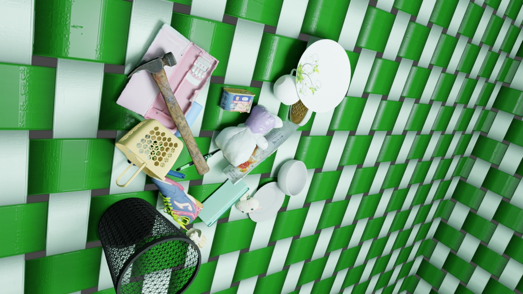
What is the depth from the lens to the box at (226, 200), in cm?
125.3
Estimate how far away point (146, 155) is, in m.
0.844
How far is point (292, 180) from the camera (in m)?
1.364
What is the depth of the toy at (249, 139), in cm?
113.6
